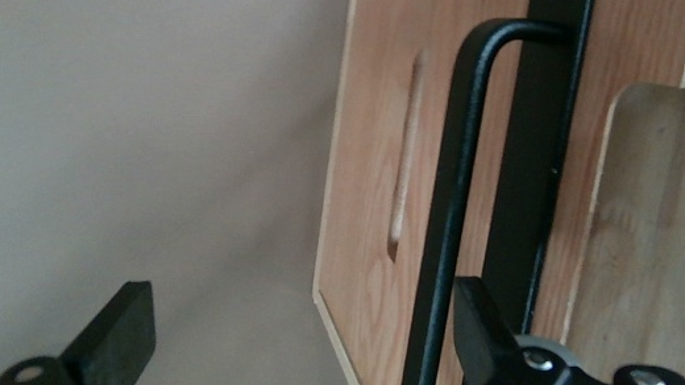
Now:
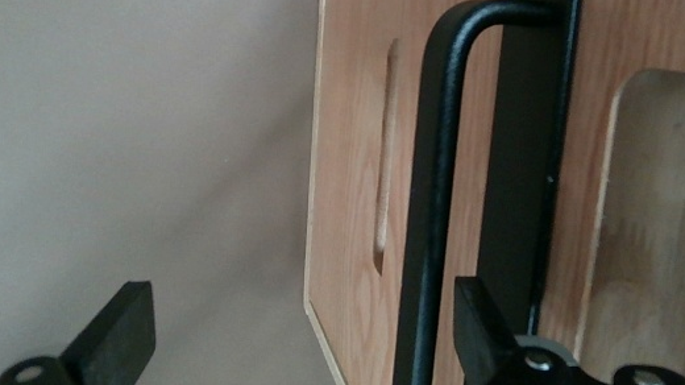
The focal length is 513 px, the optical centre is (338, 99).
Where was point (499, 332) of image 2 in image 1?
on the gripper
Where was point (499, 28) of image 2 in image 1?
[519, 43]
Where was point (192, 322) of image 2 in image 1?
[208, 302]
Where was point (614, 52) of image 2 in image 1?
[613, 67]
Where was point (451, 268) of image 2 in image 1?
[462, 250]
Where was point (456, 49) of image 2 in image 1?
[483, 59]
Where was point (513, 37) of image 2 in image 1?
[530, 51]
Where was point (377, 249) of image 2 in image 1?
[391, 240]
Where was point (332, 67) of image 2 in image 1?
[357, 72]
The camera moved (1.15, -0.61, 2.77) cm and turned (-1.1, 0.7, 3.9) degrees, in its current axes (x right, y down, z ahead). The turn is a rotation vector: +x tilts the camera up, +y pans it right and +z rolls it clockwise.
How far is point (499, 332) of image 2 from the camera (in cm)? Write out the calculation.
Match in image 1: it moves with the camera, so can't triangulate
Depth by eye ≈ 11.4 cm
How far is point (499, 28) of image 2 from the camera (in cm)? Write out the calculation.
Match in image 1: (519, 43)
Lens distortion: small
With the camera's turn undone = (519, 43) rotated by (1.1, -0.7, -3.9) degrees = (508, 21)
Parallax in x = 508 - 499 = 9 px, too small to triangulate
Depth by eye ≈ 16.3 cm
